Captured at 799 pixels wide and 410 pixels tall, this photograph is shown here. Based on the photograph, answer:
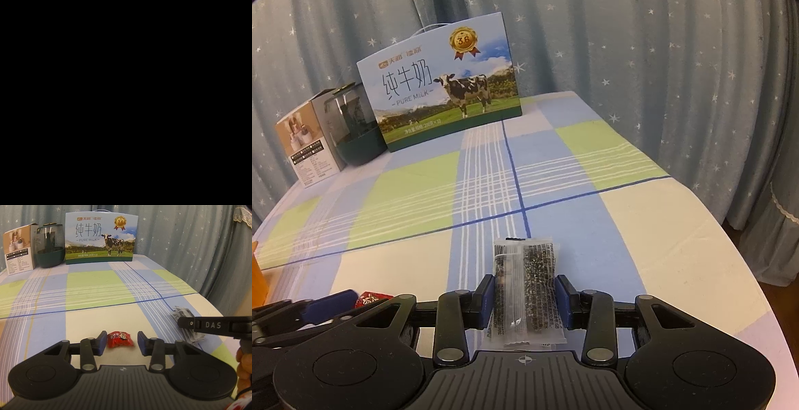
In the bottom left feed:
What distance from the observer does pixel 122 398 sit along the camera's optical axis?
0.039 m

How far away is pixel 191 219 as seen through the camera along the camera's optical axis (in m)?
0.620

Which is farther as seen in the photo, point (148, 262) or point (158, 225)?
point (158, 225)

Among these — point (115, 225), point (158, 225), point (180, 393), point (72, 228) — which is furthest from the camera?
point (158, 225)

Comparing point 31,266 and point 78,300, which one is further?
point 31,266

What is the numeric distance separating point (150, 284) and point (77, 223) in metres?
0.330

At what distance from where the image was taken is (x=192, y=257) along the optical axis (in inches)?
33.22

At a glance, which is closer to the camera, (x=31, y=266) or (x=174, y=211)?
(x=31, y=266)

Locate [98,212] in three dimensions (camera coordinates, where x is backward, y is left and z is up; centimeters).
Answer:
(-31.6, 8.8, 32.6)

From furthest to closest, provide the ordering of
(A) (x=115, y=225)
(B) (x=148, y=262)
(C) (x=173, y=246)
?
(C) (x=173, y=246), (B) (x=148, y=262), (A) (x=115, y=225)

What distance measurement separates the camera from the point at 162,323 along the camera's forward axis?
0.706 feet

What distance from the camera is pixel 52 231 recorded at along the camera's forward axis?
0.299m

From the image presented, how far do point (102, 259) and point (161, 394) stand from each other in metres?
0.462

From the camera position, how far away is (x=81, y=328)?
0.600 feet

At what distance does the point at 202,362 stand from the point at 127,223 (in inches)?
18.64

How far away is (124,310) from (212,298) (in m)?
1.234

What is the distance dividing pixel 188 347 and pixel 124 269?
352 millimetres

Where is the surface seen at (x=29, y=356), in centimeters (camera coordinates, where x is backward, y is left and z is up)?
(-12.1, 14.0, -7.7)

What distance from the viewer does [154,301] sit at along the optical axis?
266mm

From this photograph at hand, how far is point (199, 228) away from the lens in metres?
0.666

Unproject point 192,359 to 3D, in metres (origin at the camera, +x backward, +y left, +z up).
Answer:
(-0.059, -0.044, -0.035)

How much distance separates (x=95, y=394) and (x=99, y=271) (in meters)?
0.355

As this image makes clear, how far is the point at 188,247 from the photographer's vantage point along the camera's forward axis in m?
0.798
